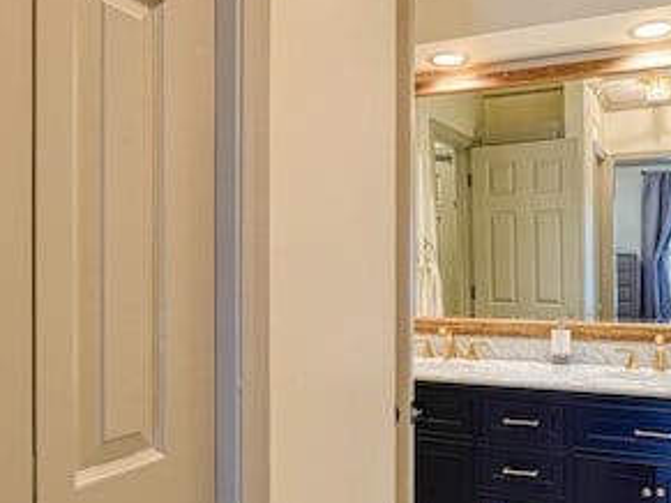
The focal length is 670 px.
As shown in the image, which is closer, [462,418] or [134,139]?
[134,139]

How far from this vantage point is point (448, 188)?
10.5 ft

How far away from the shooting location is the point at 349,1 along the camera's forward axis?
133 centimetres

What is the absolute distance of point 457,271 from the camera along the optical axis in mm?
3199

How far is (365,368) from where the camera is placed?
1.37 meters

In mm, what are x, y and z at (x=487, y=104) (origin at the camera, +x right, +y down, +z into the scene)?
(733, -688, 3172)

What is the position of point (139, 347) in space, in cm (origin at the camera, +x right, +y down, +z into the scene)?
(-25, 13, 88)

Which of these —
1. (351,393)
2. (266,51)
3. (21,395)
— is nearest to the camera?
(21,395)

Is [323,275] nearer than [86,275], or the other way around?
[86,275]

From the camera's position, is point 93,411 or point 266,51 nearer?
point 93,411

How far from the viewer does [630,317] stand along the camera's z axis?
2.78m

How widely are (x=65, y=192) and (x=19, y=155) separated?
2.7 inches

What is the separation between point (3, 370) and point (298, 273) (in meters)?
0.52

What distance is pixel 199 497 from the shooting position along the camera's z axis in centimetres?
97

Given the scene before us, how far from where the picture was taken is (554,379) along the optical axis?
246 centimetres

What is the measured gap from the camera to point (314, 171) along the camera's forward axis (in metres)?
1.20

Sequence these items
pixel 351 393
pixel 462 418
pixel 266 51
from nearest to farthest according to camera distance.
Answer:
1. pixel 266 51
2. pixel 351 393
3. pixel 462 418

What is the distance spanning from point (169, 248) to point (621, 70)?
253cm

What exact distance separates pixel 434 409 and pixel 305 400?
159 centimetres

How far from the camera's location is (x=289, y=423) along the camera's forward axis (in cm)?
111

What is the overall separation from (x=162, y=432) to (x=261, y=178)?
39 cm

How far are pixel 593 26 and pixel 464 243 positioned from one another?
109 cm

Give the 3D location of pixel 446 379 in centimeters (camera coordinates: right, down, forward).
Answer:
(44, 51, 259)
